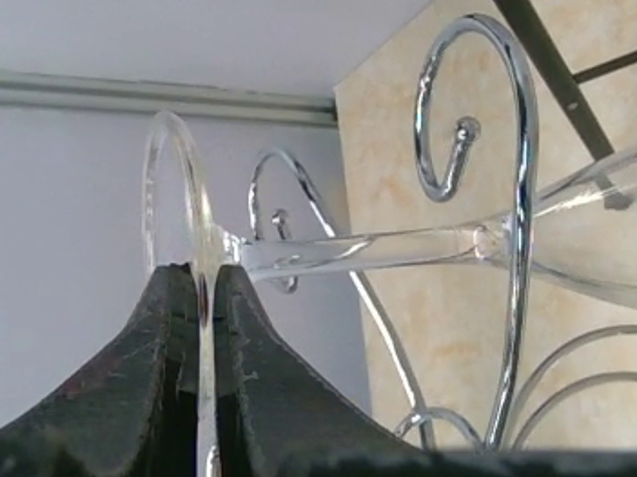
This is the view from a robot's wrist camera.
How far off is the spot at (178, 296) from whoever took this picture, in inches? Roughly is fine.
5
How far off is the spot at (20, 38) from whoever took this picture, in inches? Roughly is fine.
29
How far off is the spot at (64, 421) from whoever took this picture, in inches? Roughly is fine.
3
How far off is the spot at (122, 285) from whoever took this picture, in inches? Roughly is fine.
33
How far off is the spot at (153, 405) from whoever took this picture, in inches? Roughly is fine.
3
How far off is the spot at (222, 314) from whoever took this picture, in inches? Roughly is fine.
5
